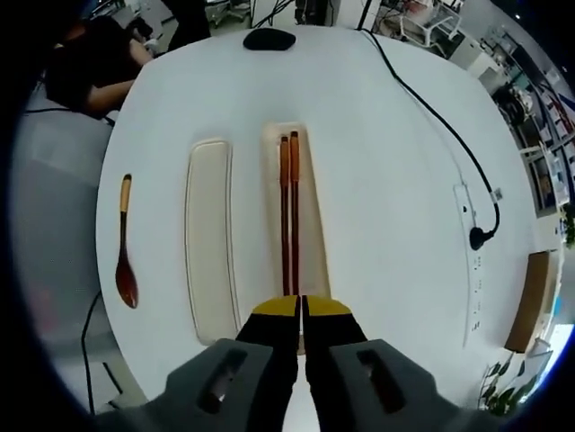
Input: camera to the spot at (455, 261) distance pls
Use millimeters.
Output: That's 196 mm.
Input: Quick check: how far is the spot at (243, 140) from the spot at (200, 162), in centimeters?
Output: My estimate is 5.8 cm.
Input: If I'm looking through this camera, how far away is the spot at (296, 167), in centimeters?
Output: Roughly 19.7 cm.
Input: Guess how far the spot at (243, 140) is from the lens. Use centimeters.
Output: Around 21.1 cm.
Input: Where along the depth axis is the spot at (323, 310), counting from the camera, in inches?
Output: Close to 3.5 in.
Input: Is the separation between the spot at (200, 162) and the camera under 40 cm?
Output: yes
